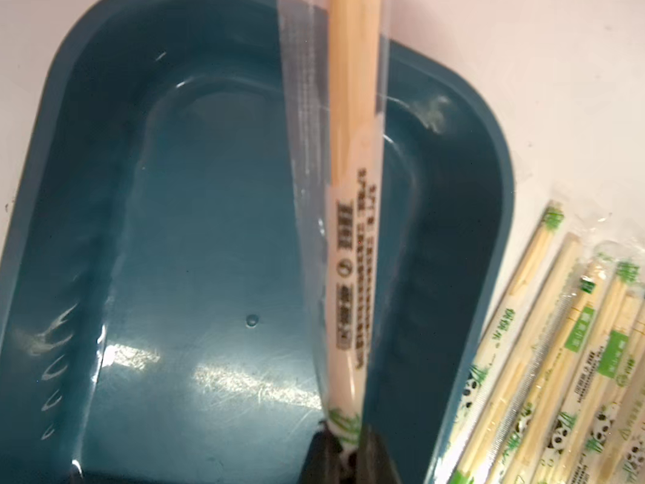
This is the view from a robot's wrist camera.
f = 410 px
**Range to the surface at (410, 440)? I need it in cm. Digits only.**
18.4

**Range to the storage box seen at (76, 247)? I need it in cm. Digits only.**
16.9

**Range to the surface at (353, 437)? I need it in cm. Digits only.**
8.9

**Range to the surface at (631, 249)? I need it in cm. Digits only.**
24.2

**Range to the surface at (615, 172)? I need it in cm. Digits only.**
23.1

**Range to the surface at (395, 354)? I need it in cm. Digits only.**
20.7

